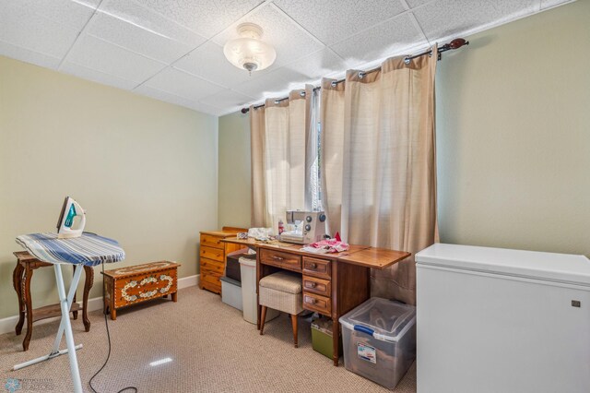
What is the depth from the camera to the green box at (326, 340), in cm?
213.7
